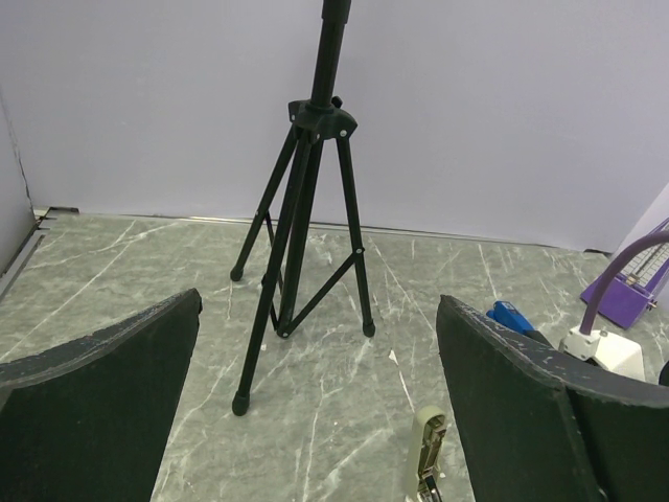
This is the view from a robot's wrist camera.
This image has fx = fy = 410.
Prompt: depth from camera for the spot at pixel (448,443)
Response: 47.0 cm

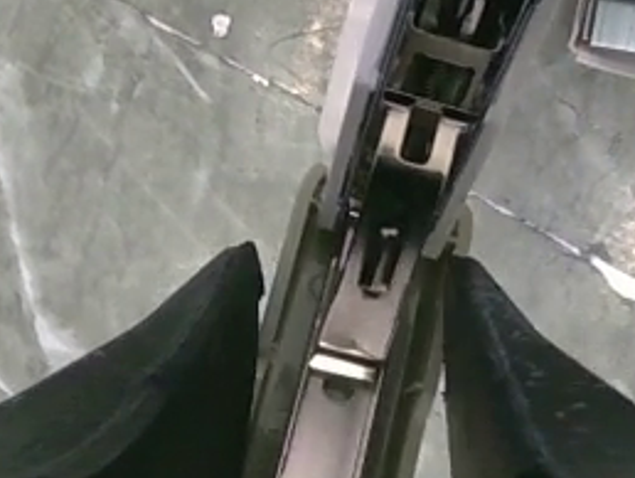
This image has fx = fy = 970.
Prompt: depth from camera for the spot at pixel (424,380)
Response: 14.9 cm

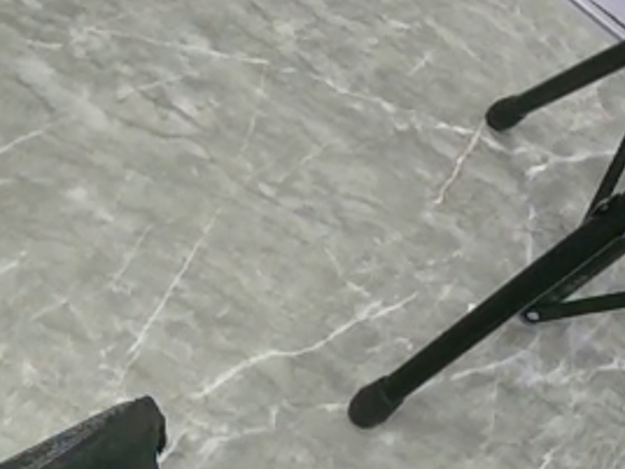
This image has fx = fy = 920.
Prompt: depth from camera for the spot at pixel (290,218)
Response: 47.4 cm

